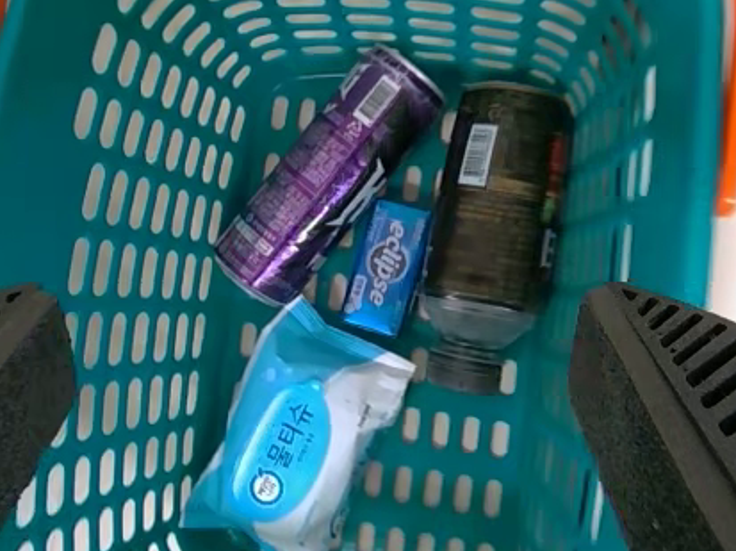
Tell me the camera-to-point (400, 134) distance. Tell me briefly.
Measured from the camera, point (400, 134) is 378 millimetres away.
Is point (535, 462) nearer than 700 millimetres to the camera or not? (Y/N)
Y
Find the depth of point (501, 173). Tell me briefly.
Along the camera's viewing axis, point (501, 173) is 354 millimetres out.
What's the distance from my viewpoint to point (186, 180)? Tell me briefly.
The camera sees point (186, 180) at a depth of 378 millimetres.
